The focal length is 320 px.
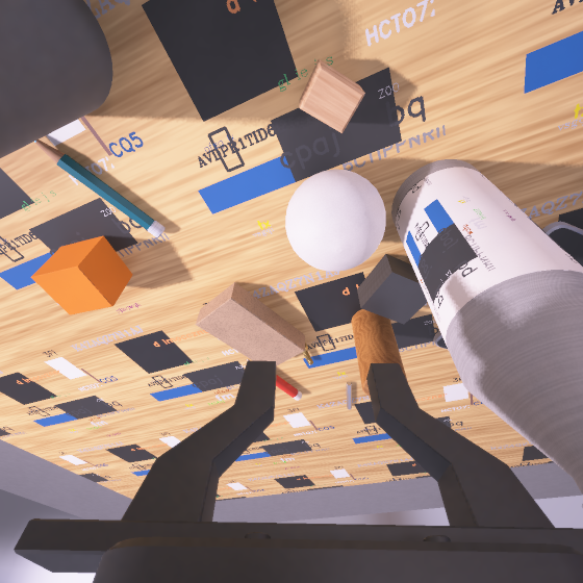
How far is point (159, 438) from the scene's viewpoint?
52.2 cm

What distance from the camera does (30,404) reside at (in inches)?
18.00

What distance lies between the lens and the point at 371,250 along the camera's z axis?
20.3 cm

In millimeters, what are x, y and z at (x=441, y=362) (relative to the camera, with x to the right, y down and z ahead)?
(174, 83, 374)

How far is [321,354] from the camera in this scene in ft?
1.207

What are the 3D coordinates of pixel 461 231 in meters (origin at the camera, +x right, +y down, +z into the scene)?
(0.087, -0.031, 0.165)

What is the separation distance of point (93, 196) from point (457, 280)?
0.841 feet

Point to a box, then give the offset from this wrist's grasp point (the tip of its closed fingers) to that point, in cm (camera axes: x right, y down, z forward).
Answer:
(250,327), offset (-5.0, 0.6, 19.4)

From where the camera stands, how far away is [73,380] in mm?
414

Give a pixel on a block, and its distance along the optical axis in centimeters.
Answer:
(331, 97), 17.6 centimeters

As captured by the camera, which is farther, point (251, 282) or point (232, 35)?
point (251, 282)

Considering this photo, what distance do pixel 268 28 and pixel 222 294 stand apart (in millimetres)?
200

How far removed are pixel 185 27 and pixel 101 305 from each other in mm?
203

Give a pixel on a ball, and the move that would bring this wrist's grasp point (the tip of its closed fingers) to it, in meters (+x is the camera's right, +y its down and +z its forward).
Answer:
[335,220], offset (0.015, -0.069, 0.073)

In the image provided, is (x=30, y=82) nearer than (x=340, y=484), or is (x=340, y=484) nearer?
(x=30, y=82)

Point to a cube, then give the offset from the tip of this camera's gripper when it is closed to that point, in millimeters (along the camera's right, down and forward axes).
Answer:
(84,276), offset (-166, -39, 130)

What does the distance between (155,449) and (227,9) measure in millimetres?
597

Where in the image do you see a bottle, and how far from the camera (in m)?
[500, 303], 0.129 m

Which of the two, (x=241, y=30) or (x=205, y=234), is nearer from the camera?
(x=241, y=30)

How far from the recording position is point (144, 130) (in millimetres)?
214

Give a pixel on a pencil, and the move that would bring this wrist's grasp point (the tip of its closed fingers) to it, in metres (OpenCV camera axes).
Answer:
(102, 188), offset (-0.147, -0.101, 0.119)

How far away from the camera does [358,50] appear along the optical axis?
0.601ft

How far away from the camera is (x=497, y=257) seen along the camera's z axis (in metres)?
0.142
